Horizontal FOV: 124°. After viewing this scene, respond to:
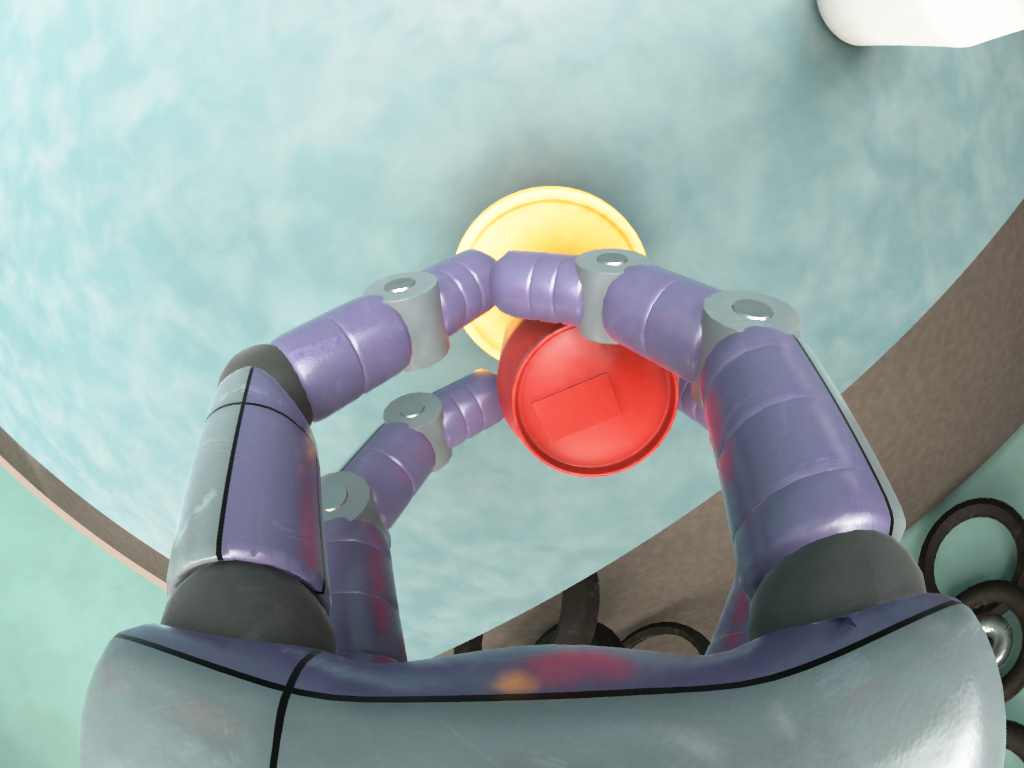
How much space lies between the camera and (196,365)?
33.9cm

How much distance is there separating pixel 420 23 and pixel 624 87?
4.84 inches

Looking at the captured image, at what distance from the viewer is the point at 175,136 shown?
23.5cm

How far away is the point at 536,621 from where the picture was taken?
2161 millimetres

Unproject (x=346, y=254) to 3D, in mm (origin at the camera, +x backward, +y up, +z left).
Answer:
(-290, 85, 109)

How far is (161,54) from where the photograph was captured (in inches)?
7.87

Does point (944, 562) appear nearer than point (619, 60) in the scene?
No

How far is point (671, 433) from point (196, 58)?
45.1 centimetres

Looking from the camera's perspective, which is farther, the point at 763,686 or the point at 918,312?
the point at 918,312

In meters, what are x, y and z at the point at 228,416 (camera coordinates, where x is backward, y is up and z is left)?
(-0.068, -0.005, 0.047)

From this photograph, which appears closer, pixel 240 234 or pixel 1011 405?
pixel 240 234

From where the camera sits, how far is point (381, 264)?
29.4 cm

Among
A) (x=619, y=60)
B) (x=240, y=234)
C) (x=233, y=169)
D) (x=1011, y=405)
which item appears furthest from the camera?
(x=1011, y=405)

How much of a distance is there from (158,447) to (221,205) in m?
0.29

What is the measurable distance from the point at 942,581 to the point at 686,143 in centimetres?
269.9

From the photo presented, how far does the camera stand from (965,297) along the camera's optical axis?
1126 millimetres

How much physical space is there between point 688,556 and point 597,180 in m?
1.95

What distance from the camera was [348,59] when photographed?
219 mm

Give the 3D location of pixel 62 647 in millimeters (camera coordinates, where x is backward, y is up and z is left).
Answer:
(-1544, -1555, 2653)

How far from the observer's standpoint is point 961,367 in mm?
1288

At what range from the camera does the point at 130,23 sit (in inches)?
7.12

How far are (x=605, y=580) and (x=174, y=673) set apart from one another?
2.14 metres

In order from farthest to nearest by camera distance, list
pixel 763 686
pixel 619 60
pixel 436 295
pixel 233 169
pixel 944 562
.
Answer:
pixel 944 562
pixel 233 169
pixel 619 60
pixel 436 295
pixel 763 686
